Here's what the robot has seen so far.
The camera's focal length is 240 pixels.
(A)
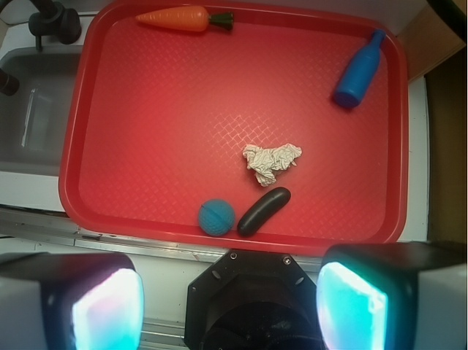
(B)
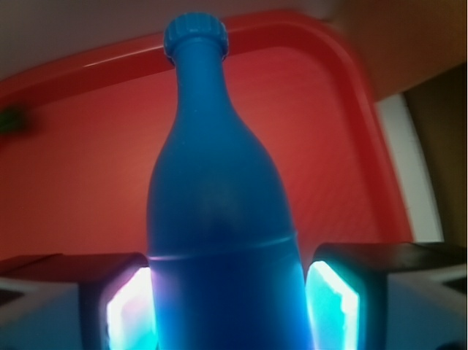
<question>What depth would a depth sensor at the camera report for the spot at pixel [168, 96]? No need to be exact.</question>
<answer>17 cm.</answer>
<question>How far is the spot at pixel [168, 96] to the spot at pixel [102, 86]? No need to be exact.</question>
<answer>5 cm.</answer>
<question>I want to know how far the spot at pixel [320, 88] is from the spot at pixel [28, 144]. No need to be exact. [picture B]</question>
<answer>21 cm.</answer>
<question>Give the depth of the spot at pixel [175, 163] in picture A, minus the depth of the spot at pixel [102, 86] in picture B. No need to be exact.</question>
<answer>14 cm.</answer>
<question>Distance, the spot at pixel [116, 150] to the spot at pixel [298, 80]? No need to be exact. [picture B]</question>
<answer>14 cm.</answer>
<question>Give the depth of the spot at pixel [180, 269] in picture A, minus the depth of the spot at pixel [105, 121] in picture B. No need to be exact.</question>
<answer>13 cm.</answer>
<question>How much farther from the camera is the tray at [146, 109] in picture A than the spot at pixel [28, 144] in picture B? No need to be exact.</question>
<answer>15 cm.</answer>
